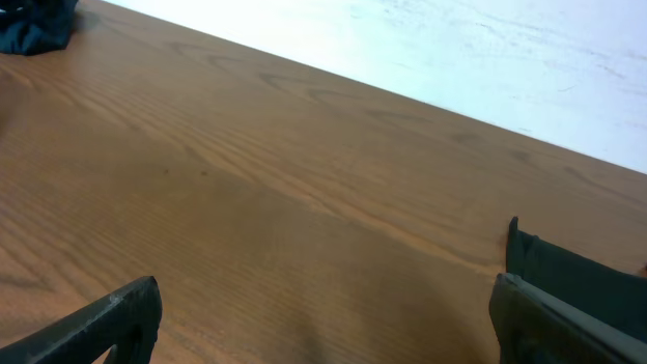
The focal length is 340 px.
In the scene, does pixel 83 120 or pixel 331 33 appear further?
pixel 331 33

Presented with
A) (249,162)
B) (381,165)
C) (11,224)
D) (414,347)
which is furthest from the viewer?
(381,165)

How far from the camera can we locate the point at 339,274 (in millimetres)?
289

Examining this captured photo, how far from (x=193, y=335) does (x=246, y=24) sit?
0.595 metres

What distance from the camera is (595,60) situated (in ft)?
1.533

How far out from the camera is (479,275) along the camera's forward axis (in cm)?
31.2

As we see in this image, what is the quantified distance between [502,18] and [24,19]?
70.6 centimetres

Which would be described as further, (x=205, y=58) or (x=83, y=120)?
(x=205, y=58)

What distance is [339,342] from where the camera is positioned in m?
0.244

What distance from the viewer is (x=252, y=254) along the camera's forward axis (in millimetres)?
290

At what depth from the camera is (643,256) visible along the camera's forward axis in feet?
1.203

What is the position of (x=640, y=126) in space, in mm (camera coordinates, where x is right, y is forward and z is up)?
(463, 488, 82)

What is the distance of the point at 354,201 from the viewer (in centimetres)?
36.3

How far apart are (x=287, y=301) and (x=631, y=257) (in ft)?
1.233

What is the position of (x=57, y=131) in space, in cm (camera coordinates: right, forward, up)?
(-30.0, 37.5, 5.7)

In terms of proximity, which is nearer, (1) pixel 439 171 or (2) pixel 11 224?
(2) pixel 11 224

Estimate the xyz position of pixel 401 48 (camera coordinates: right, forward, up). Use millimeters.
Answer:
(131, 562, 224)

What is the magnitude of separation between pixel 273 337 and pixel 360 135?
0.995 ft

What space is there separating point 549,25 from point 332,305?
0.487 meters

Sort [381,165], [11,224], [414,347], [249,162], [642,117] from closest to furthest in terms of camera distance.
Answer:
[414,347] < [11,224] < [249,162] < [381,165] < [642,117]

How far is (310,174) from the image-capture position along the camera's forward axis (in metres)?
0.387

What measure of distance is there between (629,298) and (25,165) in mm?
596

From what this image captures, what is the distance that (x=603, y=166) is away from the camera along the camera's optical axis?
51.5 cm
